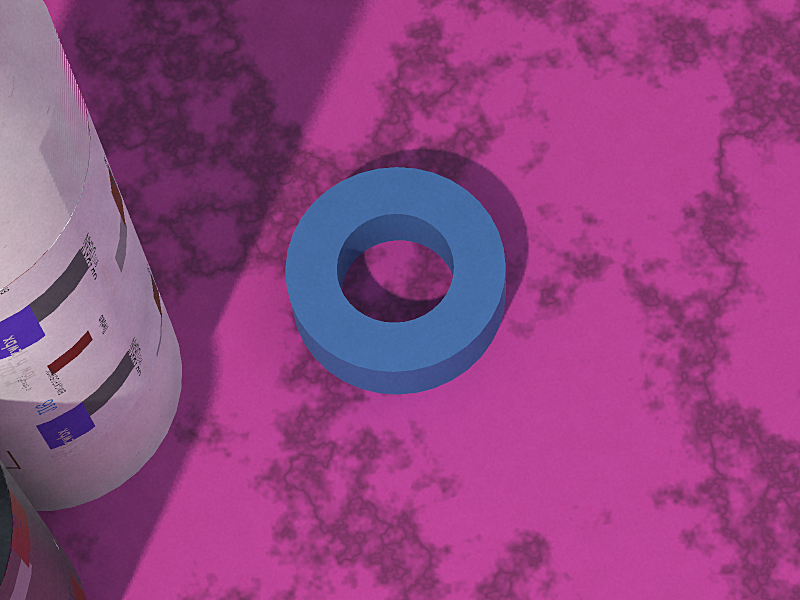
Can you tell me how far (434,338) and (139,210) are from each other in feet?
0.324

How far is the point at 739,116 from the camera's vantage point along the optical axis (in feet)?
2.159

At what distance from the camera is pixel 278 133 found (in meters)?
0.663

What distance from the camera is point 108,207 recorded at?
0.520 metres

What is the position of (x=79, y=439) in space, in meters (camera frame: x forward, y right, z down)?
(0.582, -0.081, 0.035)

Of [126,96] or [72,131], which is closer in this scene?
[72,131]

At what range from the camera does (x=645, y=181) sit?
652mm

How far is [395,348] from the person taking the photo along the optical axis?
0.617m

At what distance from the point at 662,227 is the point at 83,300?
7.60 inches

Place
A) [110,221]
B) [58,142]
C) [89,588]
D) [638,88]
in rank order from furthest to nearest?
[638,88], [89,588], [110,221], [58,142]

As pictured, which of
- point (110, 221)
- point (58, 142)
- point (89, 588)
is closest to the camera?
point (58, 142)

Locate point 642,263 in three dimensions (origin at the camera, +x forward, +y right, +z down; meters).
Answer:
(0.643, 0.068, -0.010)

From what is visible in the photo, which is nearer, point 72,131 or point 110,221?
point 72,131

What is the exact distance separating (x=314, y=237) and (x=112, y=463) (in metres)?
0.083

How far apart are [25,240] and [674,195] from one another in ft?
0.765

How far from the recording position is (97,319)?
53.7 cm

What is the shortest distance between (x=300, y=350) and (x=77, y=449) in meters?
0.079

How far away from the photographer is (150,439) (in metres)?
0.620

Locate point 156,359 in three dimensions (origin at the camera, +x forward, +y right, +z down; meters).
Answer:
(0.596, -0.063, 0.015)

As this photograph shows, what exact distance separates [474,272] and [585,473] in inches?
2.45

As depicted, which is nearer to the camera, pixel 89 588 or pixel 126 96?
pixel 89 588

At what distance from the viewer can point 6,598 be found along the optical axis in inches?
20.33

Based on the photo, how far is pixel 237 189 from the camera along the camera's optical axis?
2.155 ft
